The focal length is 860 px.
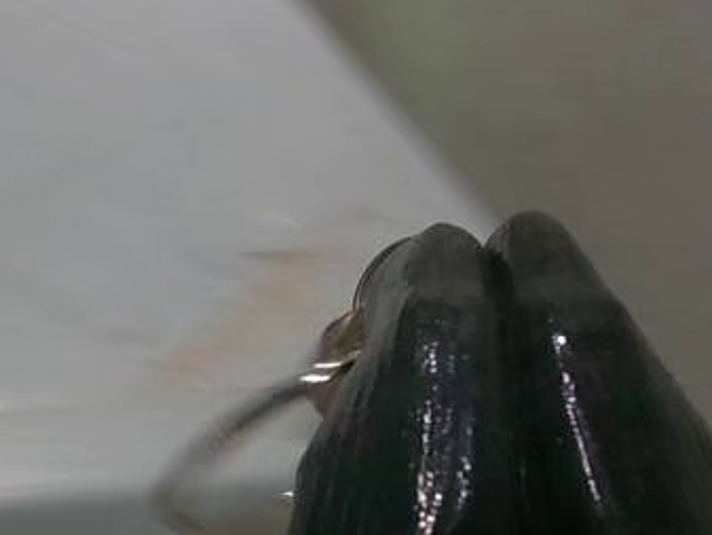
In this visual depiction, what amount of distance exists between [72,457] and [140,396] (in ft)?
0.095

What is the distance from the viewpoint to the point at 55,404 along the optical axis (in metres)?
0.264

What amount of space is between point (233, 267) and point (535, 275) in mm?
274

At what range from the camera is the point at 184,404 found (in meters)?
0.272

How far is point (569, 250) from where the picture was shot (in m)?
0.088

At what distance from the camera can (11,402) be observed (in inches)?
10.34

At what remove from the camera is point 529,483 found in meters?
0.065

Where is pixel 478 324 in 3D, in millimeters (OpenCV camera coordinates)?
(10, 5, 72)

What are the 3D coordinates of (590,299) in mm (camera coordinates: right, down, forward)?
(21, 3, 74)

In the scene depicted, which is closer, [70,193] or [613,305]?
[613,305]

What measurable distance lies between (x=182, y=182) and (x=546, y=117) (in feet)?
1.854

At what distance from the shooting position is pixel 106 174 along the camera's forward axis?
1.299ft

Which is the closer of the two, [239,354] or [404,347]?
[404,347]

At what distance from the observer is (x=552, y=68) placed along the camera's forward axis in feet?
2.860

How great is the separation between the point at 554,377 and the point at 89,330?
0.828 feet

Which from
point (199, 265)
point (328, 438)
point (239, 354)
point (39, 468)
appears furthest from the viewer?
point (199, 265)

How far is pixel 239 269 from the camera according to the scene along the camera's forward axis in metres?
0.346

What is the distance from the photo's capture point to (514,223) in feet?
0.318

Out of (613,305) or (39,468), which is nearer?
(613,305)

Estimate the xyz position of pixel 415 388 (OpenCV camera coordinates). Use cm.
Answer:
(0.5, 0.9, 6.6)

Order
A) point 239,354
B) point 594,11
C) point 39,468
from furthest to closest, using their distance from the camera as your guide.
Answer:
point 594,11 → point 239,354 → point 39,468
